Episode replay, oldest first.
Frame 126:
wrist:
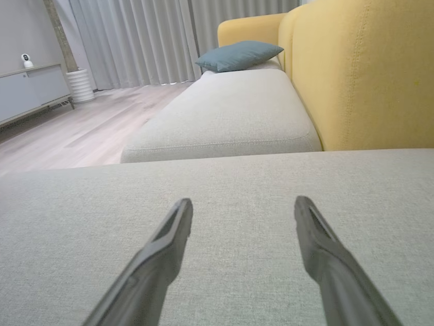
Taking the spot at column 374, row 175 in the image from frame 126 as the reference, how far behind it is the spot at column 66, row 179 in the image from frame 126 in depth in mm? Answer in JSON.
{"answer_mm": 152}
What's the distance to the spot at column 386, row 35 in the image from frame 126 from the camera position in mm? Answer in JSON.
{"answer_mm": 451}
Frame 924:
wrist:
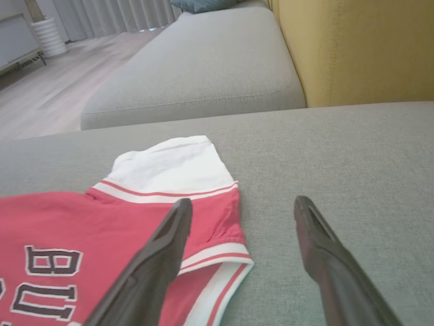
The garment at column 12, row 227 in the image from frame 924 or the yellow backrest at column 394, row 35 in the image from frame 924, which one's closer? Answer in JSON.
{"answer": "garment"}
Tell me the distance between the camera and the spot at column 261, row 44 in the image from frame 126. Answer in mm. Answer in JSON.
{"answer_mm": 1781}
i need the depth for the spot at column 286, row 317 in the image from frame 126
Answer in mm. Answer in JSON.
{"answer_mm": 190}
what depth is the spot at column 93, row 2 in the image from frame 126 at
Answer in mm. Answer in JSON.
{"answer_mm": 3643}
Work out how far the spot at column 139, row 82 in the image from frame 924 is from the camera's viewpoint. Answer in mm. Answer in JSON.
{"answer_mm": 679}
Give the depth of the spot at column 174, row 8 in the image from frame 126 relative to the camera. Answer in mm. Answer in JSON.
{"answer_mm": 3518}
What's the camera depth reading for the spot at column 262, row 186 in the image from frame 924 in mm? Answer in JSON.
{"answer_mm": 255}
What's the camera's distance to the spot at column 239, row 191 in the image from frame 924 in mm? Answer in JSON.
{"answer_mm": 256}
